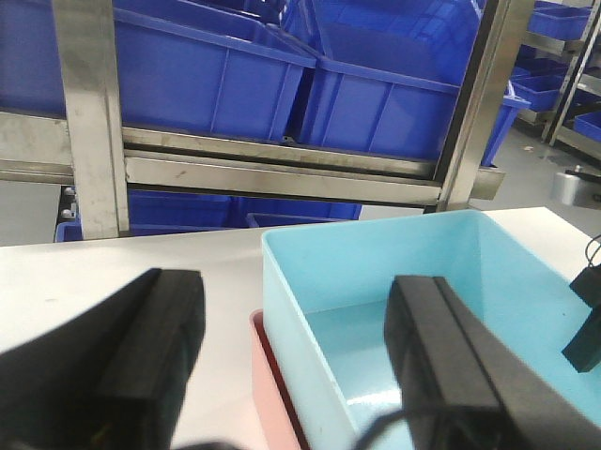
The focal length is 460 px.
[INFO] the stainless-steel rack @ 283,172–the blue box @ 292,310 distance: 0.447 m
[INFO] measured depth of the stainless-steel rack @ 283,172: 0.747 m
[INFO] nearer of the point at 247,144 and the pink box @ 268,384: The pink box @ 268,384
[INFO] lens-to-blue box @ 292,310 distance: 0.317 m
[INFO] closer one (the point at 295,283, the point at 493,367): The point at 493,367
[INFO] the point at 478,340 compared to the point at 265,190, nearer: The point at 478,340
[INFO] the point at 443,301 distance to camera: 0.101 m
[INFO] the point at 392,108 depth (from camera): 0.806 m
